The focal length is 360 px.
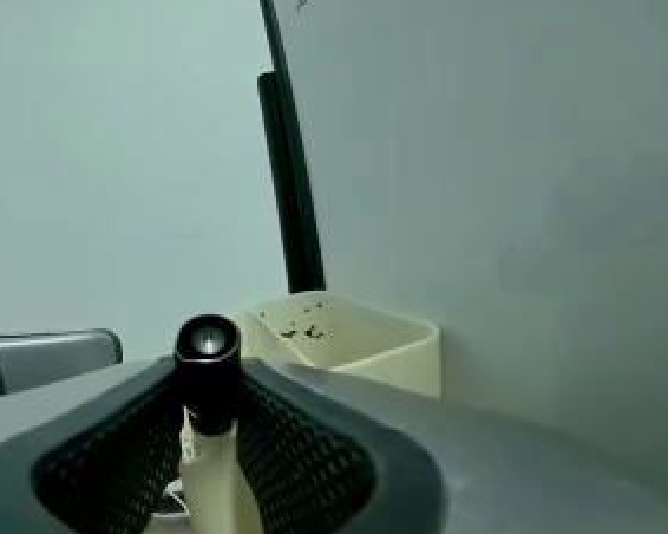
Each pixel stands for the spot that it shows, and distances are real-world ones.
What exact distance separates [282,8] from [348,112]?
0.116 metres

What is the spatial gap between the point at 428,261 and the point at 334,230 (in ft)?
0.264

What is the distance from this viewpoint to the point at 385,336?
0.634ft

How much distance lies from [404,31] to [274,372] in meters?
0.141

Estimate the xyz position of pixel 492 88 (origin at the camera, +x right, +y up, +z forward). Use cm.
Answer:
(5.7, 5.6, 11.6)

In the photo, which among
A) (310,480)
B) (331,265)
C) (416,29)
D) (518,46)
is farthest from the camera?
(331,265)

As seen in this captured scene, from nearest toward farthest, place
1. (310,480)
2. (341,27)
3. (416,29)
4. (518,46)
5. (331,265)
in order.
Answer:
(310,480) < (518,46) < (416,29) < (341,27) < (331,265)

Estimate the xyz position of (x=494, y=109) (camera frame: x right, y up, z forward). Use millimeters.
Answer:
(57, 49, 118)

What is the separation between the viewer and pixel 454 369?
159mm

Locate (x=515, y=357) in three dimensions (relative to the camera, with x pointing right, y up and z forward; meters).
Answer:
(0.065, -0.033, 0.133)

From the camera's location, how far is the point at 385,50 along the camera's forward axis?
0.496 ft

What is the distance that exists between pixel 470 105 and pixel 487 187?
3.0cm

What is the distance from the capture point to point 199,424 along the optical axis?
4.30 inches

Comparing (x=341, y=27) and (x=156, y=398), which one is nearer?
(x=156, y=398)

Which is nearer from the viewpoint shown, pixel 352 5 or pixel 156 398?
pixel 156 398

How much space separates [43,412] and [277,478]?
0.200 feet

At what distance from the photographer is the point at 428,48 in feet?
0.432

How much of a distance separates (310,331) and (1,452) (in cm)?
20.9

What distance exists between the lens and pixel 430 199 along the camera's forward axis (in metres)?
0.155

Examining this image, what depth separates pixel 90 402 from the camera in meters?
0.069

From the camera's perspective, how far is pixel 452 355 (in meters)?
0.159

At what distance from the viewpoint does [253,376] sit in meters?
0.098
